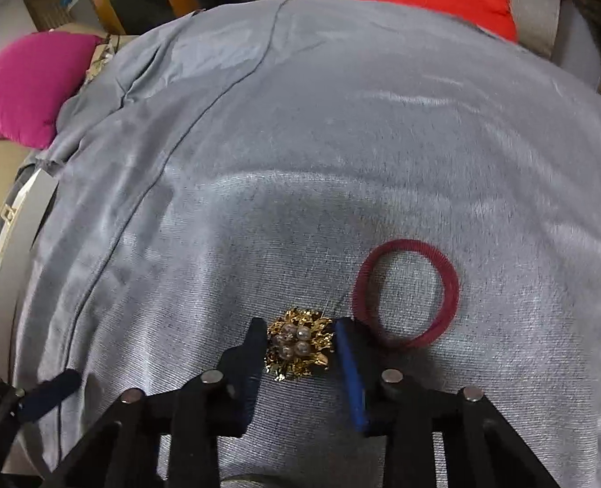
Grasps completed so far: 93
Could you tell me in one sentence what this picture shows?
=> A black two-fingered gripper is positioned around a gold ornament with pearl-like beads on a grey cloth, next to a maroon band, with a pink cushion and something red in the background.
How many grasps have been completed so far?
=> 93 grasps
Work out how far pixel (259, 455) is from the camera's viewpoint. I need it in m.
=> 0.096 meters
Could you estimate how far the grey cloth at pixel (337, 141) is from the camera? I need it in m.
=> 0.189 meters
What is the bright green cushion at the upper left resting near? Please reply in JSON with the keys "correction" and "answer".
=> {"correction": "The cushion at the upper left is pink, not green", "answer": "It is beside the grey cloth"}
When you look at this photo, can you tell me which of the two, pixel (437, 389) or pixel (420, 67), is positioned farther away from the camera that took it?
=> pixel (420, 67)
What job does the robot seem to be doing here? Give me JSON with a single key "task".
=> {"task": "grasping a small gold beaded ornament on a grey cloth, either to pick it up or put it down"}
